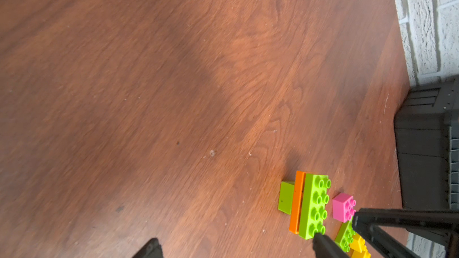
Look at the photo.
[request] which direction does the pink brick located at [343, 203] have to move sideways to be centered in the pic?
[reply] Left
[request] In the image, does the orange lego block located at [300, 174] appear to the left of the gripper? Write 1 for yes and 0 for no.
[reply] 0
